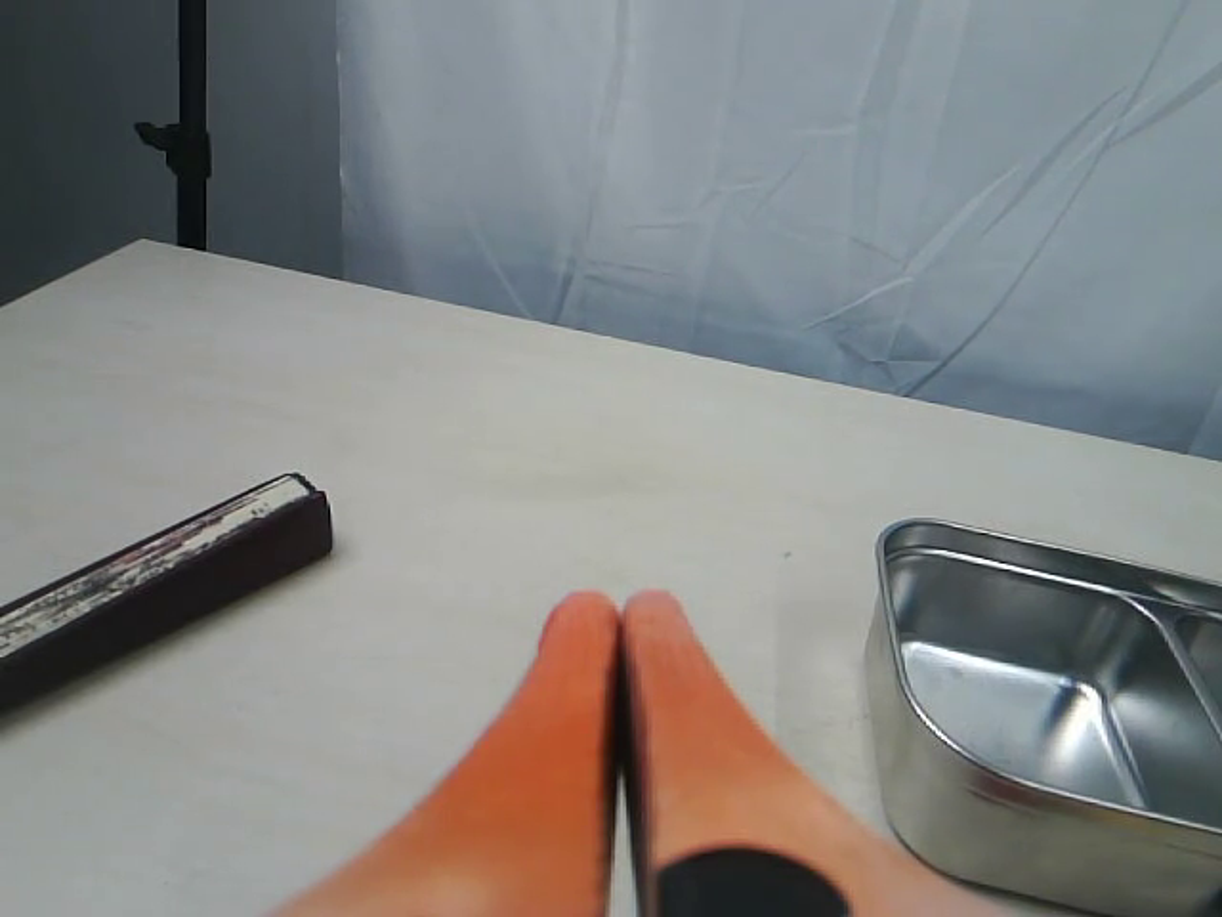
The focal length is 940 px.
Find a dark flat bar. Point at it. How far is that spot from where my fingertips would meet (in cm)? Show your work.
Where the fingertips would meet: at (622, 667), depth ~ 12.0 cm
Dark flat bar: at (153, 583), depth ~ 36.7 cm
Forward = object depth - fingertip depth = 36.7 - 12.0 = 24.7 cm
Right of the fingertips ~ -17.8 cm
Down from the fingertips ~ 3.3 cm
Straight-line distance = sqrt(forward**2 + right**2 + down**2) = sqrt(24.7**2 + (-17.8)**2 + 3.3**2) = 30.6 cm
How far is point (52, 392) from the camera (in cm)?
52.1
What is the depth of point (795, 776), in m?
0.077
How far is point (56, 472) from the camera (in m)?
0.461
